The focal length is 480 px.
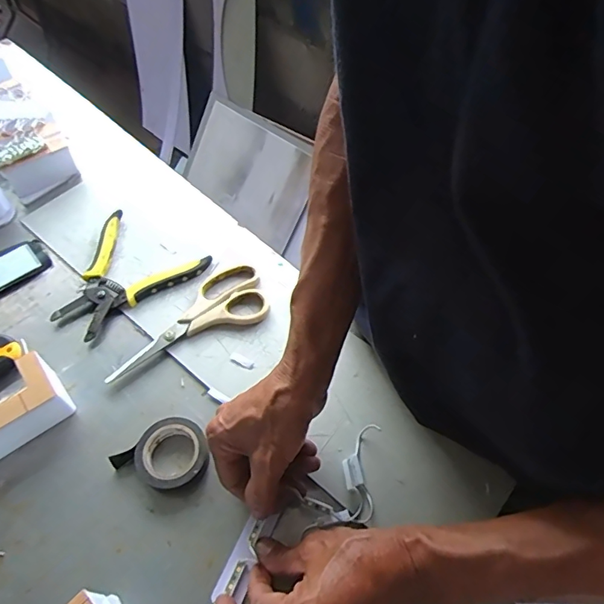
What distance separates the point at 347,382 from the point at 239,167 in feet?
3.722

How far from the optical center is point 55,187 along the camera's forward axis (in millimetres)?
627

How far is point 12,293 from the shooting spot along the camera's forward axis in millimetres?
537

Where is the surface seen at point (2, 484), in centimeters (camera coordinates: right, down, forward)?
(-26.3, 16.0, 42.3)

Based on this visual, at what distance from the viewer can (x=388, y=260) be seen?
1.062 feet

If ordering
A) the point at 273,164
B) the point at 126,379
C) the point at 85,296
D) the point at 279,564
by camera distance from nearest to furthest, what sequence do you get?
the point at 279,564
the point at 126,379
the point at 85,296
the point at 273,164

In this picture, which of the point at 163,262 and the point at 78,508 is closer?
the point at 78,508

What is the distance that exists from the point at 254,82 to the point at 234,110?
104mm

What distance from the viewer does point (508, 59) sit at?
0.193 meters

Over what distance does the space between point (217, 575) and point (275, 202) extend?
45.32 inches

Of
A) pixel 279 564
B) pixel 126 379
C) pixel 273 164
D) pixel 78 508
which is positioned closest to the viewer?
pixel 279 564

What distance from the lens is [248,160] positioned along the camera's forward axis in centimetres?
145.0

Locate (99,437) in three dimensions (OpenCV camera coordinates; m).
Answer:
(-0.187, 0.126, 0.446)

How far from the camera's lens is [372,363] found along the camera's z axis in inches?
18.81

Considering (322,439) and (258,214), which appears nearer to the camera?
(322,439)

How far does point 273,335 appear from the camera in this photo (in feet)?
1.634

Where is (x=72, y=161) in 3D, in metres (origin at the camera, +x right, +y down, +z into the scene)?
(-0.298, -0.182, 0.626)

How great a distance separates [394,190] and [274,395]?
0.171 metres

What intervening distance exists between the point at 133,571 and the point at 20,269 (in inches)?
13.90

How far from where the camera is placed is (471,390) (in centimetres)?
29.4

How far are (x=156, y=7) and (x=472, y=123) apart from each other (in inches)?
63.88

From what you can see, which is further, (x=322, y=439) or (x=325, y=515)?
(x=322, y=439)

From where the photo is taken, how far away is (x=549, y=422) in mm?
260
